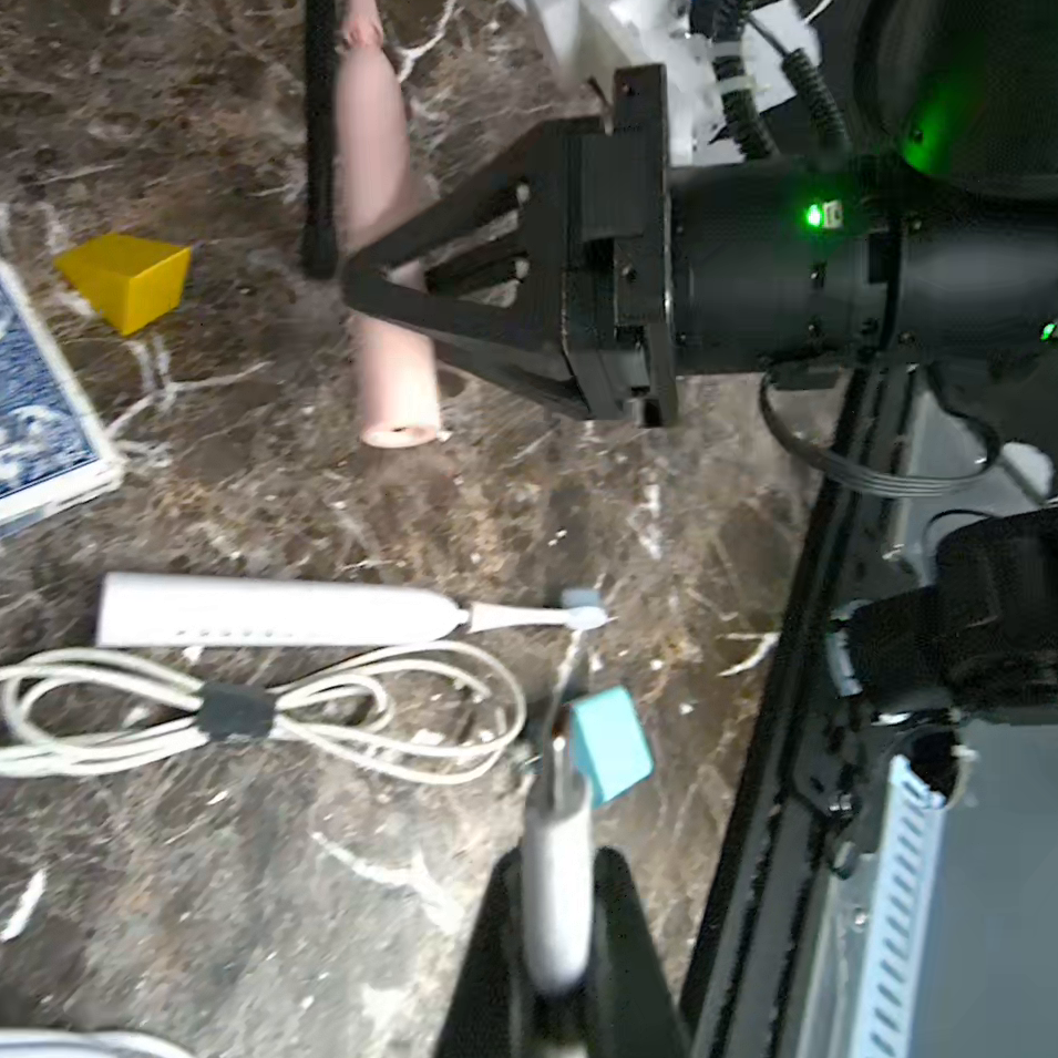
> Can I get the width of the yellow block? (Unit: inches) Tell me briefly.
1.5 inches
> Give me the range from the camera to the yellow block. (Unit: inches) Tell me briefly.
Estimated at 11.5 inches.
